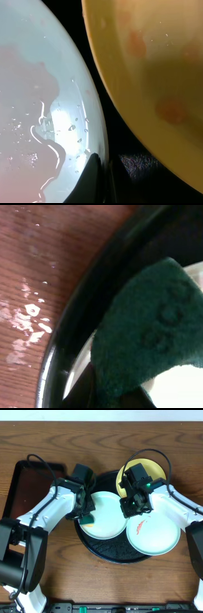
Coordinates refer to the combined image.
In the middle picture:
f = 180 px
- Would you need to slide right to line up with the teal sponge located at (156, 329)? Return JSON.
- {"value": true}
